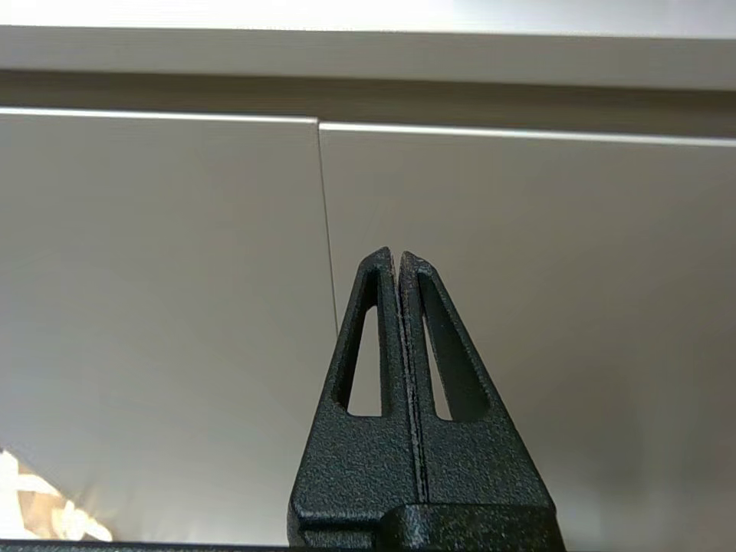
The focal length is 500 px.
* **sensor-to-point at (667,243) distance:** 0.300 m
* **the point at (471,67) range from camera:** 0.242 m
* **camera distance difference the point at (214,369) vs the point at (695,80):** 0.216 m
